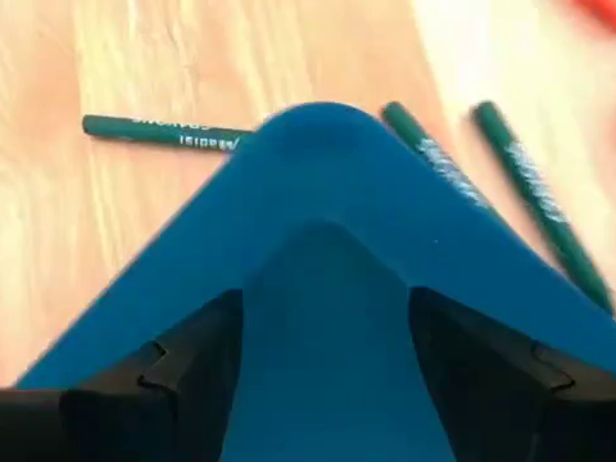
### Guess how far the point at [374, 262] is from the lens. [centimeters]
15.2 centimeters

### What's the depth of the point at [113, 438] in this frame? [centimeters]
4.1 centimeters

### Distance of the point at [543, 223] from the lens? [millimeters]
153 millimeters

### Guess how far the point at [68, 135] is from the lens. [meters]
0.164 meters

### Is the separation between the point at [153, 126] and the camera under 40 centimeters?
yes

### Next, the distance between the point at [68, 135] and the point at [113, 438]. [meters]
0.157 meters

